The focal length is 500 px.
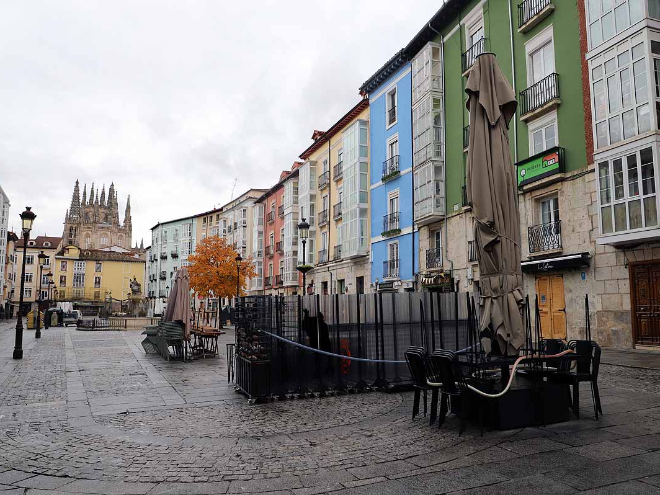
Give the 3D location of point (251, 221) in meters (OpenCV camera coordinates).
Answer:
(-8.85, -2.90, 56.02)

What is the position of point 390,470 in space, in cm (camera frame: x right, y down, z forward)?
(56, 206, 460)

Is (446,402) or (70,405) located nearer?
(446,402)

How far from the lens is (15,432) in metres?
6.16

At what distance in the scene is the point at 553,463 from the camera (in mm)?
4573

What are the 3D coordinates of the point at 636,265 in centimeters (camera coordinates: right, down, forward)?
(891, 51, 1456)

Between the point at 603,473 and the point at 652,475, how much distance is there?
0.37 meters

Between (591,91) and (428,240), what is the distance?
11196 mm

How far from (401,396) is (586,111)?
12686 millimetres

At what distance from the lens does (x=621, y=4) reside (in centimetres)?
1492

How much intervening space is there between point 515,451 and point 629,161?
491 inches

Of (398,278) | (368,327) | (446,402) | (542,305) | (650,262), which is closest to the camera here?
(446,402)

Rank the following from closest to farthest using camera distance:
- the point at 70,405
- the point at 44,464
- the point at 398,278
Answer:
the point at 44,464 → the point at 70,405 → the point at 398,278

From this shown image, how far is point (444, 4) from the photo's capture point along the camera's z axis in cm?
2355

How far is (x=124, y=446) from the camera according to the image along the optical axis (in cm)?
559

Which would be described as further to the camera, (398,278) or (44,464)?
(398,278)

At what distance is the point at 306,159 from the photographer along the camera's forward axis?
4239cm

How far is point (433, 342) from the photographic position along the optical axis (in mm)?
9479

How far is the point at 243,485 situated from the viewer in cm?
433

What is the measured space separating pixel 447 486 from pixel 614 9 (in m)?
16.2

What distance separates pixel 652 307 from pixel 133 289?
3718cm

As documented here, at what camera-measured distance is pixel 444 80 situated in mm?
25067

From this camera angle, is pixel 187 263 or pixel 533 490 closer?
pixel 533 490
